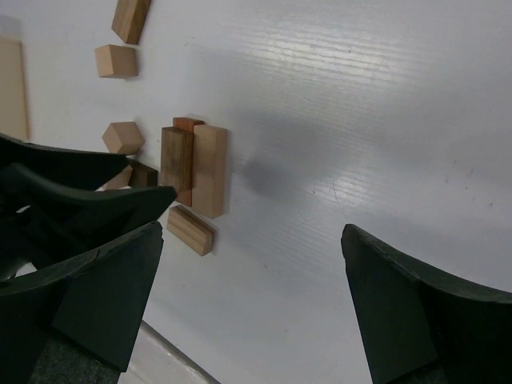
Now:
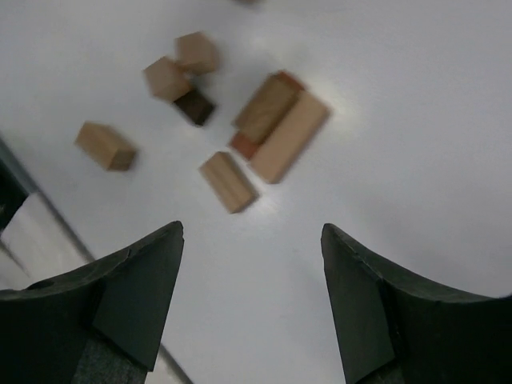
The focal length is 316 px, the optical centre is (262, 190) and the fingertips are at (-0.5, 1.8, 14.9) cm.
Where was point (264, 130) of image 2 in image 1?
[185, 176]
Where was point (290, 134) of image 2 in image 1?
[204, 169]
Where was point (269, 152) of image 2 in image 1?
[198, 192]
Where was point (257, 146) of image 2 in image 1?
[190, 191]
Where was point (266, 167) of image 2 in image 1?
[203, 207]
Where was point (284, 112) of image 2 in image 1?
[191, 152]
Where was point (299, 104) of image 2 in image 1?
[198, 139]
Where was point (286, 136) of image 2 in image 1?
[202, 172]
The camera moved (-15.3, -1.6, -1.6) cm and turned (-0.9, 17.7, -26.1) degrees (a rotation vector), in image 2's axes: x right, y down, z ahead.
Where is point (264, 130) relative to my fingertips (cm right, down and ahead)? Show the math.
Same point in image 1: (185, 176)
Lens distortion: small
With the camera's turn undone = (185, 176) rotated by (0.9, -17.7, 26.1) degrees = (91, 108)
Disparity in x = 91 - 264 = -173 px
Pixels from centre = 91 - 262 = -171 px
Depth = (focal length * move right - pixels from centre * move ahead) / disparity = (316 * (-15.3) - (-171) * (-1.6)) / (-173) = (-4834.8 - 273.6) / (-173) = -5108.4 / (-173) = 29.5 cm
Right of the camera = (x - centre x) * depth / focal length = (264 - 262) * 29.5 / 316 = 0.2 cm
Down from the camera = (y - centre y) * depth / focal length = (130 - 190) * 29.5 / 316 = -5.6 cm
From the fingertips = (right, down, depth) - fingertips = (0.2, -5.6, 29.5) - (-0.5, 1.8, 14.9) = (0.7, -7.4, 14.6) cm
Would the fingertips close on that exact spot? no
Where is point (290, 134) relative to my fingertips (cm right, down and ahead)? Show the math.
Same point in image 1: (204, 169)
Lens distortion: small
With the camera's turn undone = (204, 169) rotated by (0.9, -17.7, 26.1) degrees = (116, 112)
Disparity in x = 116 - 290 = -174 px
Pixels from centre = 116 - 262 = -146 px
Depth = (focal length * move right - pixels from centre * move ahead) / disparity = (316 * (-15.3) - (-146) * (-1.6)) / (-174) = (-4834.8 - 233.6) / (-174) = -5068.4 / (-174) = 29.1 cm
Right of the camera = (x - centre x) * depth / focal length = (290 - 262) * 29.1 / 316 = 2.6 cm
Down from the camera = (y - centre y) * depth / focal length = (134 - 190) * 29.1 / 316 = -5.2 cm
From the fingertips = (right, down, depth) - fingertips = (2.6, -5.2, 29.1) - (-0.5, 1.8, 14.9) = (3.1, -7.0, 14.2) cm
Would the fingertips close on that exact spot? no
